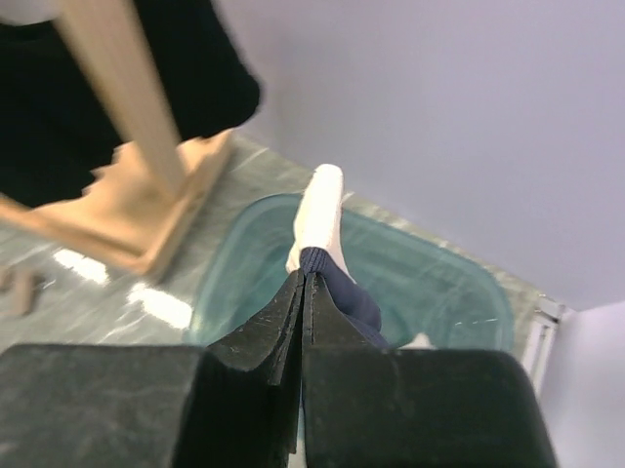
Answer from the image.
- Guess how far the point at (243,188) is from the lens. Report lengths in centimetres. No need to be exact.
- 57 cm.
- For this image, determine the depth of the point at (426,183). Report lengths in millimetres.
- 504 mm.
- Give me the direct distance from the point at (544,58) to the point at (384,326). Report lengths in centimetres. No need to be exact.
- 36 cm.
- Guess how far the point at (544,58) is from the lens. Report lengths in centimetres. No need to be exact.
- 30 cm.
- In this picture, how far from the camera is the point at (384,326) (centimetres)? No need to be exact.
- 53 cm.
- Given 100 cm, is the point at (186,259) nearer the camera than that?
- Yes.
